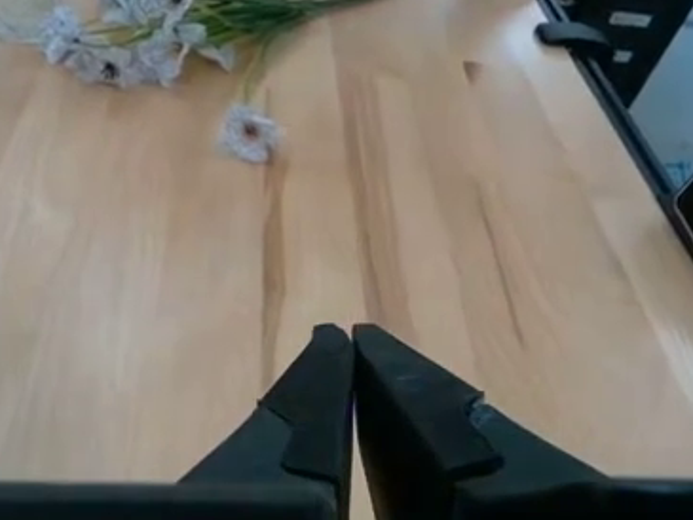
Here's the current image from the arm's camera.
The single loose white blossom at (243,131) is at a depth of 35.4cm.
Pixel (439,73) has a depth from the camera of 44.0cm.
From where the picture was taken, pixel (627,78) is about 76.1cm away.
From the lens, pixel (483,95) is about 42.9cm away.
